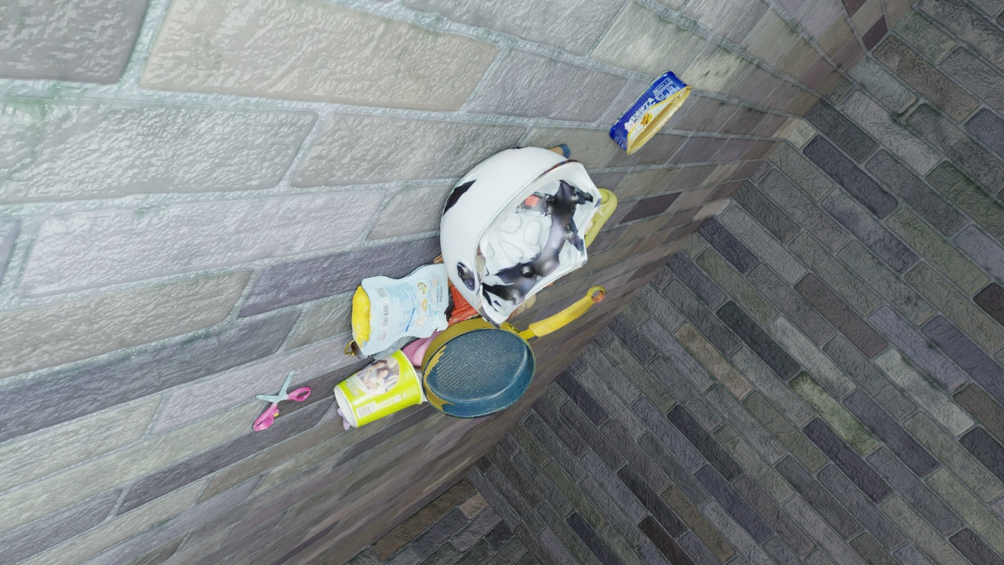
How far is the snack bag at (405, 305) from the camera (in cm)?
103.7
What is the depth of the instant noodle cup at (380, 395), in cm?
123.1
